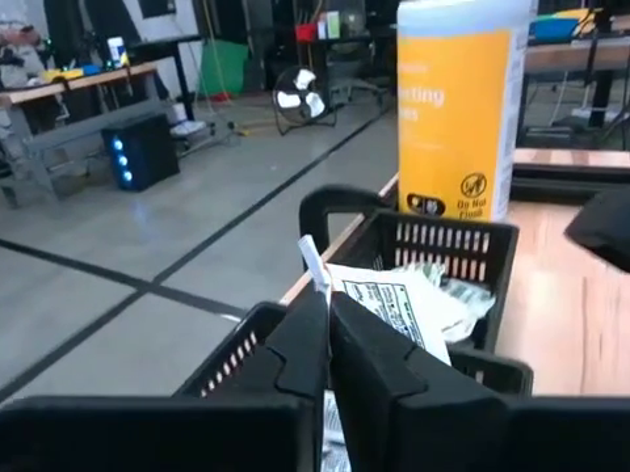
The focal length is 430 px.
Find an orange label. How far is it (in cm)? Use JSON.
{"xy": [453, 70], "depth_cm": 34.9}
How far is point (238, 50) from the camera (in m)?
4.981
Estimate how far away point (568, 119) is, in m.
2.815
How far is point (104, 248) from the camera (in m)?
2.343
